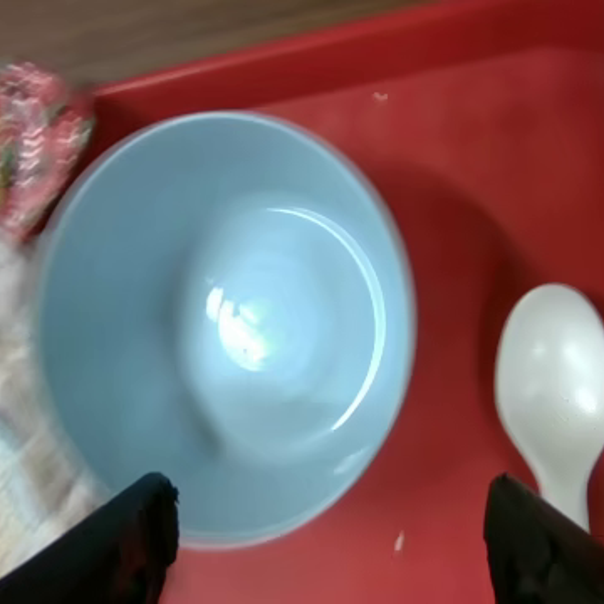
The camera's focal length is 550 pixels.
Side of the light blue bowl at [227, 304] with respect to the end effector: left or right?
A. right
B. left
B
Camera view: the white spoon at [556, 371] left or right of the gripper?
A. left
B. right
B
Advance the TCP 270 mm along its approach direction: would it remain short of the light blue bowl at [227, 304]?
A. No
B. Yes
A
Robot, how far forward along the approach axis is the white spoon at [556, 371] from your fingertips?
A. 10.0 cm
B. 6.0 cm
B
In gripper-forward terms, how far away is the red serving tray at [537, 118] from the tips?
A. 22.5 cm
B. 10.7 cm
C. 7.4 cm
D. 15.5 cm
B
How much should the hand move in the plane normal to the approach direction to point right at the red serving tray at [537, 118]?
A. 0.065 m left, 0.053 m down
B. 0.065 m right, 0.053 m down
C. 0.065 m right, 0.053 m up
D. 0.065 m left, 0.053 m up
C
